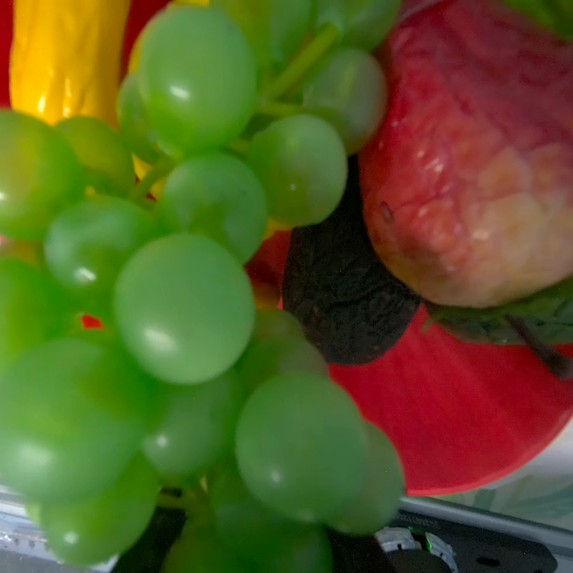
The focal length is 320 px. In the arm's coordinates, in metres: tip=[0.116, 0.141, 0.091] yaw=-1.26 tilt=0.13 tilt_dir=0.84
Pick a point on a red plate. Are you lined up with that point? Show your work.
Red plate: at (468, 407)
Going straight down, the gripper lands at: (252, 338)
Error right in the image ≈ 0.096 m
Error up in the image ≈ -0.010 m
Image right, in the arm's axes = (cos(yaw), sin(yaw)) = (cos(-1.26), sin(-1.26)) = (0.306, -0.952)
Image up, in the arm's axes = (-sin(yaw), cos(yaw)) = (0.952, 0.306)
Move = error right × image right + error up × image up = 0.096 × (0.306, -0.952) + (-0.010) × (0.952, 0.306) = (0.020, -0.094) m
Target = tip + move = (0.116, 0.141) + (0.020, -0.094) = (0.136, 0.047) m
Length of the move = √(0.020² + (-0.094)²) = 0.096 m
Lined up (within 0.02 m)? 0.096 ≥ 0.02, so no
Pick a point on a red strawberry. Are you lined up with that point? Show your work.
Red strawberry: at (510, 158)
Going straight down, the gripper lands at: (252, 338)
Error right in the image ≈ 0.051 m
Error up in the image ≈ 0.082 m
Image right, in the arm's axes = (cos(yaw), sin(yaw)) = (cos(-1.26), sin(-1.26)) = (0.306, -0.952)
Image up, in the arm's axes = (-sin(yaw), cos(yaw)) = (0.952, 0.306)
Move = error right × image right + error up × image up = 0.051 × (0.306, -0.952) + 0.082 × (0.952, 0.306) = (0.094, -0.023) m
Target = tip + move = (0.116, 0.141) + (0.094, -0.023) = (0.210, 0.118) m
Length of the move = √(0.094² + (-0.023)²) = 0.097 m
Lined up (within 0.02 m)? 0.097 ≥ 0.02, so no
